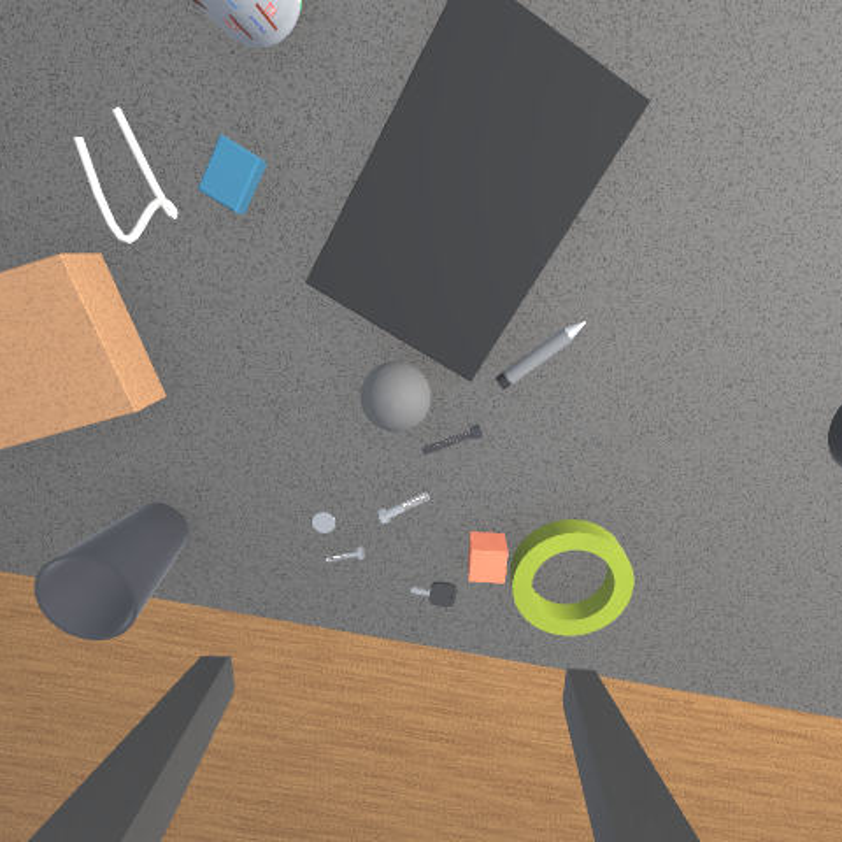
**Question:** tool tip to the bolt near <400, 507>, distance please
**Answer:** 34.7cm

**Question:** For the TCP to reach the box near <474, 181>, what translation is needed in the TCP frame?
**Answer:** right: 2.7cm, then up: 14.6cm, then forward: 28.4cm

**Question:** Where is the cube near <486, 556> left-right relative to the gripper fingers, and how far?
**Answer:** right: 4.3cm

**Question:** How far are the fingers' ends from the ball near <395, 397>?
**Answer:** 27.9cm

**Question:** In this picture, the coin near <323, 521> is left of the gripper or right?
**Answer:** left

